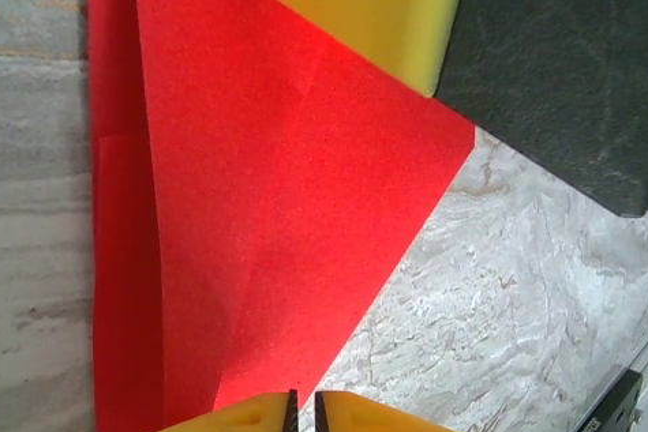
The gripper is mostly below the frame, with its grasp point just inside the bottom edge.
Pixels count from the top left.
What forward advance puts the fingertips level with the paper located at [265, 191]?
The paper located at [265, 191] is 2.1 cm ahead.
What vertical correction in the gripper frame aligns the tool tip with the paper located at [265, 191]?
It's 3.4 cm up.
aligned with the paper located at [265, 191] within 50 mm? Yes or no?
yes
